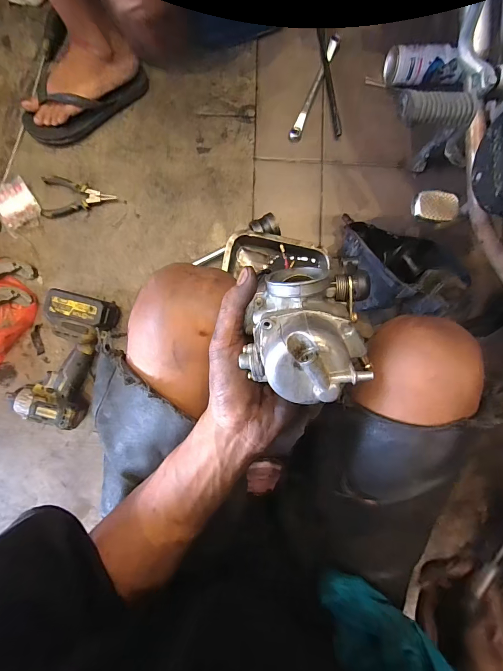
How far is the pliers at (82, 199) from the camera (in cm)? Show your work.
Edge pixels: (42, 178), (118, 200)
Actual size across the line of sight ≈ 16.5 cm
Apparent size = √((118 − 42)² + (200 − 178)²) = 79 px
Focal length ≈ 330 px
Depth = focal length × actual size / apparent size = 330 × 16.5 / 79 = 68.9 cm
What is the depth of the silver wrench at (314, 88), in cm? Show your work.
Edge pixels: (338, 34), (292, 142)
Actual size across the line of sight ≈ 25.6 cm
Apparent size = √((338 − 292)² + (142 − 34)²) = 117 px
Depth = focal length × actual size / apparent size = 330 × 25.6 / 117 = 72.2 cm
